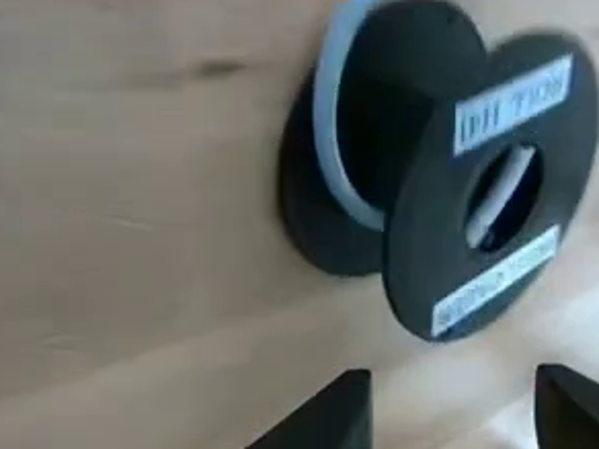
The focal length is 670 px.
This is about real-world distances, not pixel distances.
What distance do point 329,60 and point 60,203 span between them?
2.25 inches

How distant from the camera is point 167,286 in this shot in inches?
5.57

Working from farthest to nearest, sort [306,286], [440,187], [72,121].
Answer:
[306,286] → [440,187] → [72,121]

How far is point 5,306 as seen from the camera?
0.122 meters

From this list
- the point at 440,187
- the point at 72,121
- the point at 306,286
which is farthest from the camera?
the point at 306,286

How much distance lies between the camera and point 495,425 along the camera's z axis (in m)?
0.267

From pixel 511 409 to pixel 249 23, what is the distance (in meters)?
0.207

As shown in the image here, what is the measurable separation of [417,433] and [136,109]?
0.159m

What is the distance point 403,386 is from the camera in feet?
0.687

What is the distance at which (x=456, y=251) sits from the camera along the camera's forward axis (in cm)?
15.5

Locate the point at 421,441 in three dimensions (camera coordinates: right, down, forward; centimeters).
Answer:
(4.5, 7.9, 23.3)

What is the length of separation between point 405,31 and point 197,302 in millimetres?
73

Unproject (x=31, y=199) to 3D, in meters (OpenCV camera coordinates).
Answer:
(-0.044, -0.004, 0.117)

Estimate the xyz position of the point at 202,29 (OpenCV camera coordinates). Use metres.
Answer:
(-0.017, -0.034, 0.123)

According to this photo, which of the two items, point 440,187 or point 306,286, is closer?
point 440,187

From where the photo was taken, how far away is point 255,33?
0.426ft

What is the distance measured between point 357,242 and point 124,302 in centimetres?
5.7

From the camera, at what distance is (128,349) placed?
14.2 centimetres

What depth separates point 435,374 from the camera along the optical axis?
21.9 centimetres

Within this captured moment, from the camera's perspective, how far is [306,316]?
170 mm

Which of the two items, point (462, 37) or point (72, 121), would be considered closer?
point (72, 121)

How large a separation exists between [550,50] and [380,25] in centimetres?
4.3
